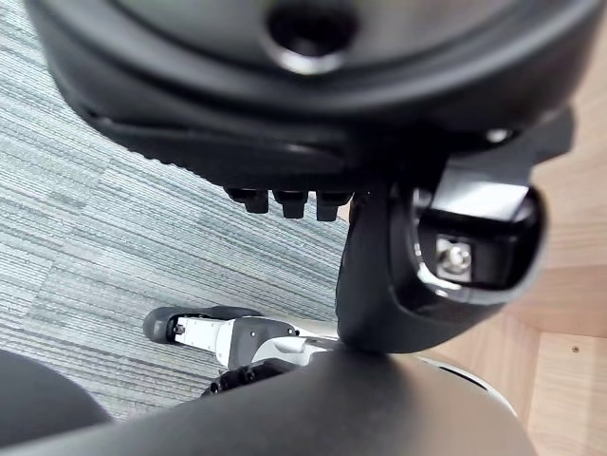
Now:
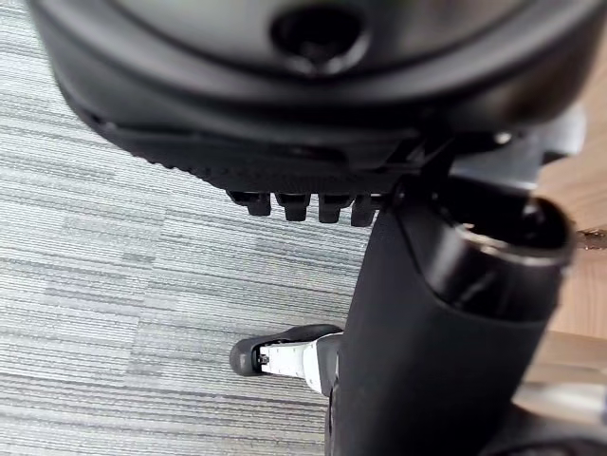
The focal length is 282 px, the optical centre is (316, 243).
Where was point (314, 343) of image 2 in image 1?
[232, 321]
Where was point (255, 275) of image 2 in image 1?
[191, 248]
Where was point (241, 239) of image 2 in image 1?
[185, 209]
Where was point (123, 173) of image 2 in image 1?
hidden
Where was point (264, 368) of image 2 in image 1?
[177, 337]
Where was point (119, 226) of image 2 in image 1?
[54, 162]
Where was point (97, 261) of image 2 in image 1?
[19, 192]
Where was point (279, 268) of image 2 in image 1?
[217, 246]
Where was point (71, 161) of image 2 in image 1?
[17, 80]
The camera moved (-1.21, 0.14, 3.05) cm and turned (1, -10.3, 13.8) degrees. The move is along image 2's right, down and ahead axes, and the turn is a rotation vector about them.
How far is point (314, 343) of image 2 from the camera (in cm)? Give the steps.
Match in image 1: (232, 321)
Lens distortion: small
Corrected for the turn = (232, 321) rotated by (-1, 10.3, -13.8) degrees = (305, 335)
Shift in x = 305 − 314 = -9 px, too small to triangulate
Estimated depth ≈ 31.6 cm
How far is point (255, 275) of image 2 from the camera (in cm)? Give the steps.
Match in image 1: (191, 248)
Lens distortion: small
Corrected for the turn = (191, 248) rotated by (-1, 10.3, -13.8) degrees = (252, 275)
Shift in x = 252 − 255 = -3 px, too small to triangulate
Estimated depth ≈ 48.1 cm
